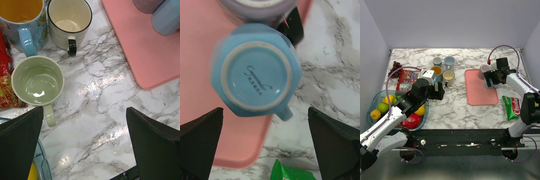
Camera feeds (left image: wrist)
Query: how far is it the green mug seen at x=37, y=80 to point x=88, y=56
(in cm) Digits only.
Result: 13.9
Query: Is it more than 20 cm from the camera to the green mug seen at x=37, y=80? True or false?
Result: true
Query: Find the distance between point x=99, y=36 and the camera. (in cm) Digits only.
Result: 39.2
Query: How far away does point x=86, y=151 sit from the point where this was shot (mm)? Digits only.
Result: 331
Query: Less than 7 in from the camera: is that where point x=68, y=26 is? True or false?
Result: false
